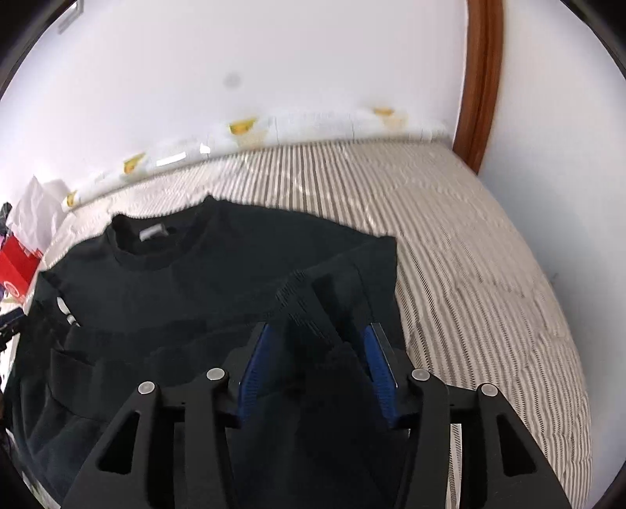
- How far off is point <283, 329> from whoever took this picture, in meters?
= 0.157
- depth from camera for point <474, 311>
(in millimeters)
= 173
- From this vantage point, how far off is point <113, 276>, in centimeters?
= 20.6
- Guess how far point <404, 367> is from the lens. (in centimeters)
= 7.9
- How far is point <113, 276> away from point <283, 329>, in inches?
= 8.7
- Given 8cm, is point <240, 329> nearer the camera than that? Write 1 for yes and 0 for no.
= 0
